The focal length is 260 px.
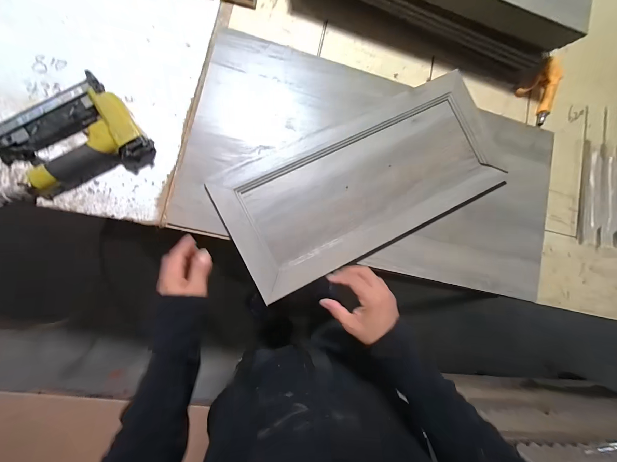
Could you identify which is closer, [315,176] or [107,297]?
[315,176]

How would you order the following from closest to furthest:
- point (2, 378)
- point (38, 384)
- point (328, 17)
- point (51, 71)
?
point (51, 71)
point (328, 17)
point (38, 384)
point (2, 378)

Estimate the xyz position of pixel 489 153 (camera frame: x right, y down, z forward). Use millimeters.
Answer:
(362, -156, 520)

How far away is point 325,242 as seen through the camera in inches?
18.27

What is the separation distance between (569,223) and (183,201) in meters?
0.785

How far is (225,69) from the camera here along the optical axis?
460 mm

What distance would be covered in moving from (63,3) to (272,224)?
501 millimetres

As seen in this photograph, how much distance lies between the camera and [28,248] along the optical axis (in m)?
1.254

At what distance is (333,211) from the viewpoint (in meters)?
0.476

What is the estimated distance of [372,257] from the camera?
1.587ft

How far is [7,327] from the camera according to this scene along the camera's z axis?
1163 mm

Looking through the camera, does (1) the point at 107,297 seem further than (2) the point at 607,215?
Yes

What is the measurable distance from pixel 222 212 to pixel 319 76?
1.022ft

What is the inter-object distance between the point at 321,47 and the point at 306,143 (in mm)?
205

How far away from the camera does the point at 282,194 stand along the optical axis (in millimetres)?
452

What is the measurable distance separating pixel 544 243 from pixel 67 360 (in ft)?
5.217

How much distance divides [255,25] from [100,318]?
1.231 m

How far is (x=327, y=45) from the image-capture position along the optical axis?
49.9cm

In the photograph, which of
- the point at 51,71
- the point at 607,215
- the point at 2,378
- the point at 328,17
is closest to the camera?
the point at 51,71

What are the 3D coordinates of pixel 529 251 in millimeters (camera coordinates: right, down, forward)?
(449, 41, 527)

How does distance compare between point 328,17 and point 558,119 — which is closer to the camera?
point 328,17

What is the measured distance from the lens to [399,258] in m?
0.489

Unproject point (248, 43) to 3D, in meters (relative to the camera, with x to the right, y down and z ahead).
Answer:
(-0.109, -0.343, 0.473)
